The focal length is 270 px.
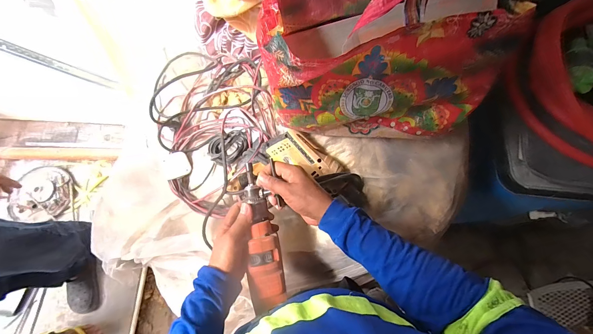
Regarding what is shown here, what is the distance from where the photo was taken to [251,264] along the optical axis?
0.430m

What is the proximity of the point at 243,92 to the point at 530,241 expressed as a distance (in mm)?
1617

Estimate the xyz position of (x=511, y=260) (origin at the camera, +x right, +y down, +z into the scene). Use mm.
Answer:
(1113, 482, 1418)

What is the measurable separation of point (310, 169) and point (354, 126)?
0.109 meters

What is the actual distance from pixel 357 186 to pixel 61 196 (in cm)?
155.1

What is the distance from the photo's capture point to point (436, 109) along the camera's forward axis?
1.454ft

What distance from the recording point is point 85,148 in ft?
4.717

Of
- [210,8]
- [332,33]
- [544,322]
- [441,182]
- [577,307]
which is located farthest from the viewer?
[577,307]

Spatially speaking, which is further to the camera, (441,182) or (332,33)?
(441,182)

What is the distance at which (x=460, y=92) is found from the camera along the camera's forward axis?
41.3cm

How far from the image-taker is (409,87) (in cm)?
40.2

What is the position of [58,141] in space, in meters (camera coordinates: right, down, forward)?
(-1.283, -0.137, 1.477)

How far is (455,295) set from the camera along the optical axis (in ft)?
1.086

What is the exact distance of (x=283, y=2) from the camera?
383 millimetres

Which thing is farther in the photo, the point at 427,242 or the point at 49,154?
the point at 49,154

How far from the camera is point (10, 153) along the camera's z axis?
1377mm

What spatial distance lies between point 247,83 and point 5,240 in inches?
28.74

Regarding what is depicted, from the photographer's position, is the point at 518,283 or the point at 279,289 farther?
the point at 518,283

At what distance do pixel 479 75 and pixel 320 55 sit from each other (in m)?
0.234

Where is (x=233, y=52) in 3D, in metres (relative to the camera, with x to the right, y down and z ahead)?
(-0.139, -0.255, 0.609)

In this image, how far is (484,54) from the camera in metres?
0.370

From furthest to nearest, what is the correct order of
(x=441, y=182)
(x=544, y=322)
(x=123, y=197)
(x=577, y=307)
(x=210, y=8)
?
(x=577, y=307) → (x=123, y=197) → (x=441, y=182) → (x=210, y=8) → (x=544, y=322)

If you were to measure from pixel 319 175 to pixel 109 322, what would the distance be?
1321 mm
